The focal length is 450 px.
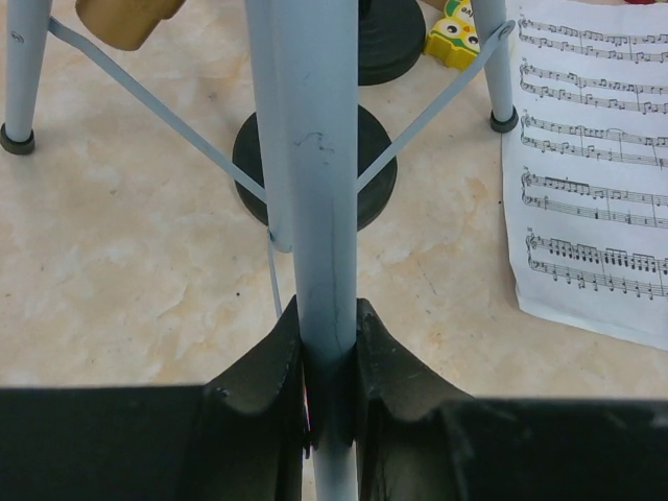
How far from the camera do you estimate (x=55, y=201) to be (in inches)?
11.45

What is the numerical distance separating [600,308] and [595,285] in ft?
0.052

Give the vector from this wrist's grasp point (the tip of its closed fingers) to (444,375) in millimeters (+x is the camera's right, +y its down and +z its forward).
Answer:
(67, 56, 122)

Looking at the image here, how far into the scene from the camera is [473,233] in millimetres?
309

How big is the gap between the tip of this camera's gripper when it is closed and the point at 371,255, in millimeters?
150

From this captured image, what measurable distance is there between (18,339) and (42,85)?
0.187 m

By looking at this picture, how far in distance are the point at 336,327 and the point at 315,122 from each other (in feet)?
0.149

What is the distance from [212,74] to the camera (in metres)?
0.340

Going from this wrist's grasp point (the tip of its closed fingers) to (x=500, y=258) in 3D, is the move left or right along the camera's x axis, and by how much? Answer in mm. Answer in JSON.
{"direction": "right", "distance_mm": 113}

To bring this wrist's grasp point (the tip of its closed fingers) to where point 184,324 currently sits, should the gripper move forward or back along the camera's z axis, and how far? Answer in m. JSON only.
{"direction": "forward", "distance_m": 0.120}

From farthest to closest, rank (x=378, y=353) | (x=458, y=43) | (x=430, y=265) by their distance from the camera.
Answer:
(x=458, y=43) → (x=430, y=265) → (x=378, y=353)

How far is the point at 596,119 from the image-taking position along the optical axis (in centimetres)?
35.5

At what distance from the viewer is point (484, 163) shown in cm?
33.2

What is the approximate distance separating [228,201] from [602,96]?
1.020 ft

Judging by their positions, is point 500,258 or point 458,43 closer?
point 500,258

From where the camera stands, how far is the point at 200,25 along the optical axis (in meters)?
0.358

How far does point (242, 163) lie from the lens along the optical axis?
0.975ft

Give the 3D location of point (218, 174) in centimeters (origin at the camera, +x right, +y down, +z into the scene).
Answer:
(-7.9, -5.2, 30.9)

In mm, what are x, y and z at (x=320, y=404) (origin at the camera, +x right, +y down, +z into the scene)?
(-3, 39, 113)

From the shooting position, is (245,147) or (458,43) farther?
(458,43)

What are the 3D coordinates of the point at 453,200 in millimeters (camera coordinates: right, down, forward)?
(84, -35, 318)

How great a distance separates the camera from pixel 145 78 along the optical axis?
334 mm

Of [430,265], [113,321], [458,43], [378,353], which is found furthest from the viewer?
[458,43]

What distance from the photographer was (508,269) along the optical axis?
0.301m

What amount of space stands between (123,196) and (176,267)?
63 mm

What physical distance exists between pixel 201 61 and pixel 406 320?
248 mm

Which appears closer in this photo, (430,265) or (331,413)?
(331,413)
